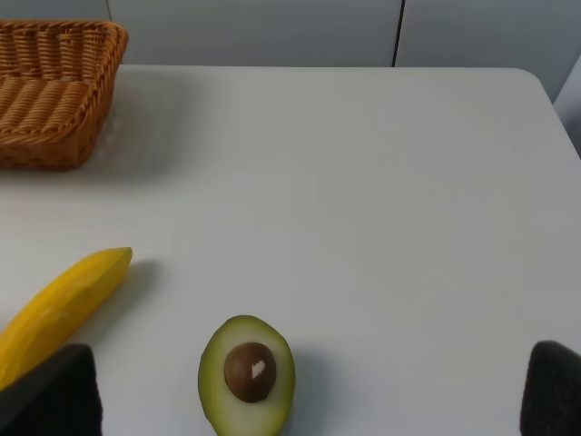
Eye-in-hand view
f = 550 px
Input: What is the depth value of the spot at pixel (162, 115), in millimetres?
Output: 598
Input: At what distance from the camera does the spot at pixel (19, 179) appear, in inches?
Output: 20.9
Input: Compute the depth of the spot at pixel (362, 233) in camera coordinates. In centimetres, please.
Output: 48.3
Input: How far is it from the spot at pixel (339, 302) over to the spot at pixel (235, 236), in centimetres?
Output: 11.1
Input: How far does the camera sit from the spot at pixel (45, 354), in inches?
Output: 15.3
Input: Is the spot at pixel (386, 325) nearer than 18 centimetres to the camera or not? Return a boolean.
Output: False
